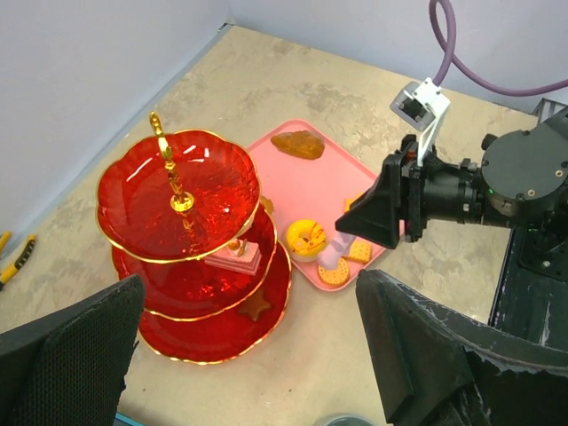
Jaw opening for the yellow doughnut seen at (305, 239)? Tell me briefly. Maybe 0.063 m.
